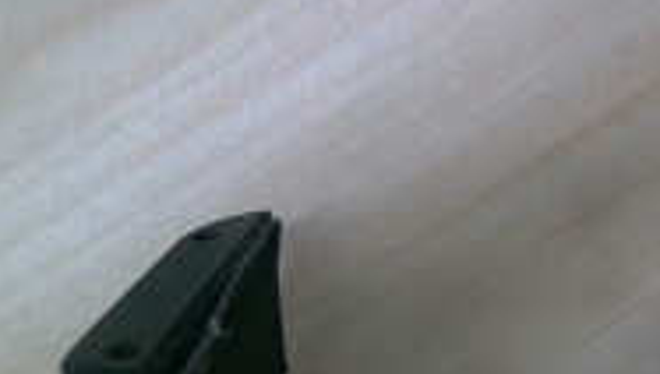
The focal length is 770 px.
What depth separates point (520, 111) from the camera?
4.62 inches

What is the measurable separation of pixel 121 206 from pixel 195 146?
1.4cm

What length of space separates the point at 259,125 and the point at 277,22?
16 mm

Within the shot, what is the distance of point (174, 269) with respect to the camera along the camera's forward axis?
0.084m

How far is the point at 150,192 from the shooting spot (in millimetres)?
119

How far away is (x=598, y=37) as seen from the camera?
0.117 metres

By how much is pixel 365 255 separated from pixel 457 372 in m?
0.023

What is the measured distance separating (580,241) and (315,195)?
42 millimetres

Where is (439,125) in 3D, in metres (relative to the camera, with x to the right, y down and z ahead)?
(0.017, -0.010, 0.118)

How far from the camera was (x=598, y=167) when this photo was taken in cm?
11.7

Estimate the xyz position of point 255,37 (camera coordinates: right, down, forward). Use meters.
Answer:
(-0.010, -0.022, 0.118)

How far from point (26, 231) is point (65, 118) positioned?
0.057 feet

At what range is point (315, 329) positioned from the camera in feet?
0.389

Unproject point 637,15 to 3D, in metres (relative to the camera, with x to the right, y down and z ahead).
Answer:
(0.049, -0.027, 0.117)

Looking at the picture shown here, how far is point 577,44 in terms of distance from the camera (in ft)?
0.384

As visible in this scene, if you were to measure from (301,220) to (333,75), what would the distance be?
0.022 meters

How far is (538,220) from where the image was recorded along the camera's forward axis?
11.8 centimetres

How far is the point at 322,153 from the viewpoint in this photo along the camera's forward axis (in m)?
0.118
